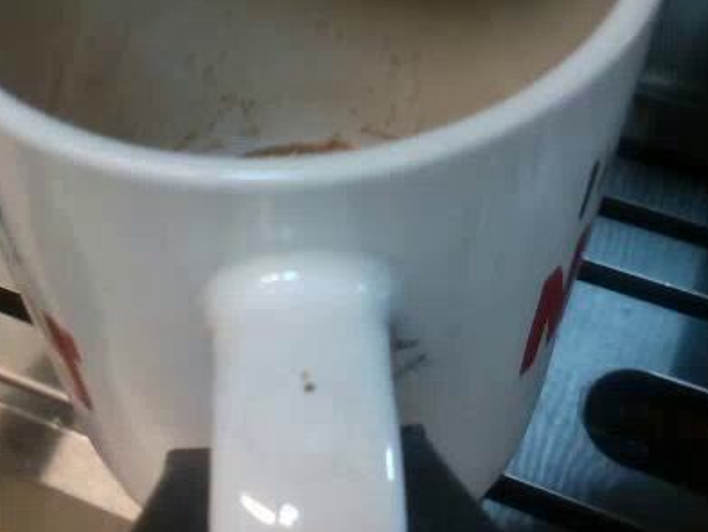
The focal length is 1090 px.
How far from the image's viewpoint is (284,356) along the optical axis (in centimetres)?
9.5

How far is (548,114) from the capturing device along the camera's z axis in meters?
0.101

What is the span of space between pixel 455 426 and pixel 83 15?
76 mm

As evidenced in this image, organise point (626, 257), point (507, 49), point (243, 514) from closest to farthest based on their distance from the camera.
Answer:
point (243, 514) < point (507, 49) < point (626, 257)

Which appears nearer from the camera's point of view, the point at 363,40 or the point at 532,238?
the point at 532,238

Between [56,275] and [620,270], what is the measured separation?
5.09 inches

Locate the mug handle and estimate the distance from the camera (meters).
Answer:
(302, 414), 0.092 meters

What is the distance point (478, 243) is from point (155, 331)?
3.5 cm

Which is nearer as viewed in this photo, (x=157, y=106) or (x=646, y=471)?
(x=157, y=106)

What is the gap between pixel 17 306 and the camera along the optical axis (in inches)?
8.13

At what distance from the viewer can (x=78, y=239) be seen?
0.346 ft

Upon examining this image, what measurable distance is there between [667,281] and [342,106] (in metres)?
0.076

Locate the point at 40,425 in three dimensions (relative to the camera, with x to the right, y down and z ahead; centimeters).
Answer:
(-5.6, 2.9, 19.4)

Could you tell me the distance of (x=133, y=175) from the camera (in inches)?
3.70

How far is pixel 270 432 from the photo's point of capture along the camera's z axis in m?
0.090

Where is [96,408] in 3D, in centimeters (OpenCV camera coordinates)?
(-3.4, 1.9, 14.3)

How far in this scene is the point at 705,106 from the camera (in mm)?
229

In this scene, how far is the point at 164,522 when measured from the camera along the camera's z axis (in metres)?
0.087
